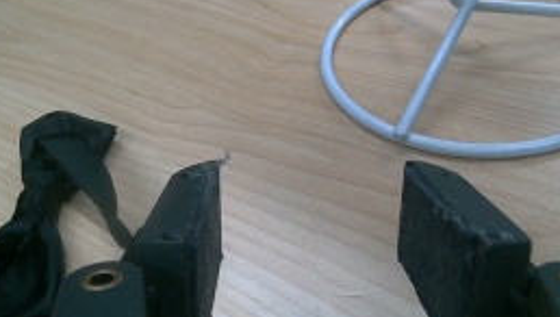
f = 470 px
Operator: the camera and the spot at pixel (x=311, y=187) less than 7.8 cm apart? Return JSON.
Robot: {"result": false}
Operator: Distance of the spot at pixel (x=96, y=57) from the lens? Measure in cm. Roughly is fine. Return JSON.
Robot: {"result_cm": 27}
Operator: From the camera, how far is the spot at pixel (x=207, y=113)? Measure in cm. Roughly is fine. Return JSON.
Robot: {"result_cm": 22}
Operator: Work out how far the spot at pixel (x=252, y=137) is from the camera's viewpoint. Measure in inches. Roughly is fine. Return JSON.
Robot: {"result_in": 8}
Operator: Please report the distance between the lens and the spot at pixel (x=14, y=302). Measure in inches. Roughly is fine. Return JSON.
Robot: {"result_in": 6}
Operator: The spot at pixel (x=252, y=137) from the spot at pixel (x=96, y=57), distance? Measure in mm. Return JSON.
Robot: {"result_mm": 125}
